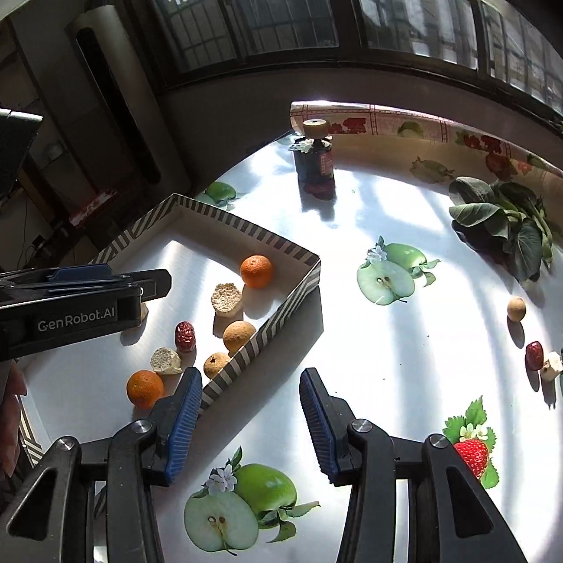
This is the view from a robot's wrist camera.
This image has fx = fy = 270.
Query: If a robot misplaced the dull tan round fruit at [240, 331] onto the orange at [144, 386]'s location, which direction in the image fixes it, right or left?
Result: right
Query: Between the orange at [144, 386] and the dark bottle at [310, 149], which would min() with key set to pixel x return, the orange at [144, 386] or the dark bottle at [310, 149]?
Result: the orange
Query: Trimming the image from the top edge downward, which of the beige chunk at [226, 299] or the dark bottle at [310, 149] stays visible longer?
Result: the beige chunk
